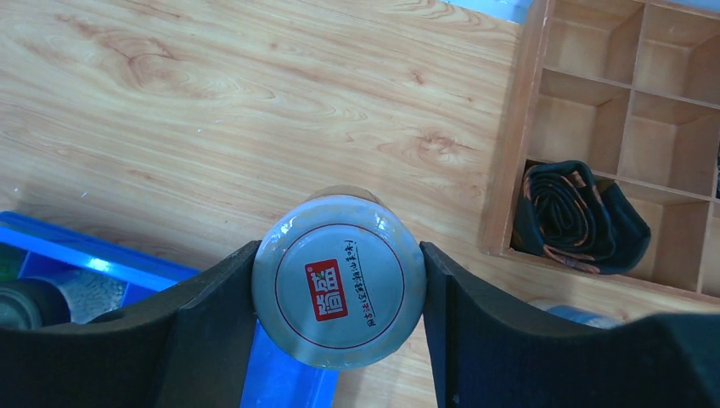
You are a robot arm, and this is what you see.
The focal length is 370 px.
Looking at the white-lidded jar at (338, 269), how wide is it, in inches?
2.4 inches.
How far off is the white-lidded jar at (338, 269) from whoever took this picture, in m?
0.123 metres.
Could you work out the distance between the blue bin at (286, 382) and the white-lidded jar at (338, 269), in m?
0.262 metres.
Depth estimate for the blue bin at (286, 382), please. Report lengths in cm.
33.4 centimetres.
